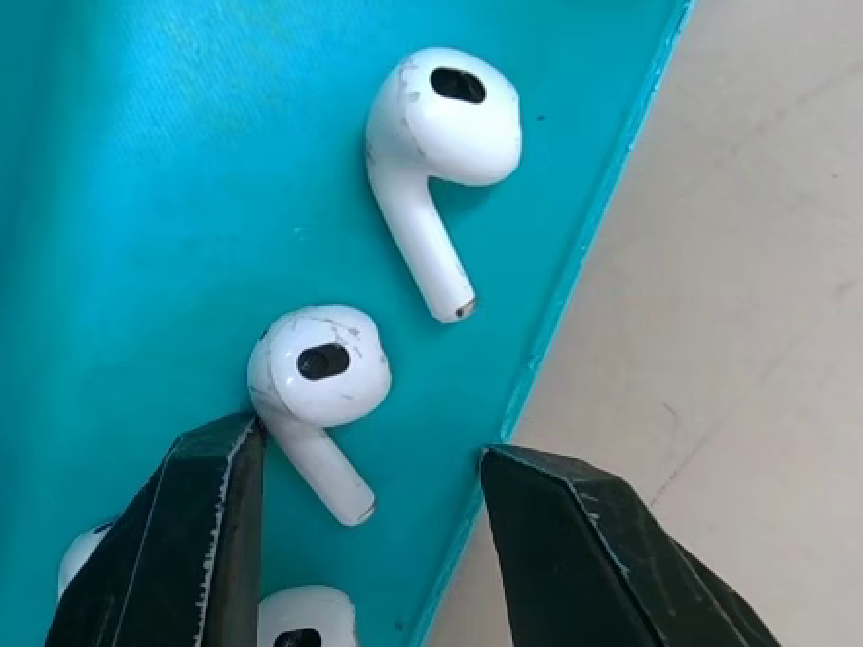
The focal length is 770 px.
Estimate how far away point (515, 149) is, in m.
0.090
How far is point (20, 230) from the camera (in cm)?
9.8
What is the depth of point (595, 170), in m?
0.103
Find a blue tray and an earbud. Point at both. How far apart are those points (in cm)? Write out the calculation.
Blue tray: at (123, 182), depth ≈ 10.0 cm
Earbud: at (318, 373), depth ≈ 9.5 cm
Difference in the image plane ≈ 3.6 cm
Depth difference = 10.0 - 9.5 = 0.5 cm
Distance = sqrt(difference in the image plane^2 + depth difference^2) = sqrt(3.6^2 + 0.5^2) = 3.6 cm
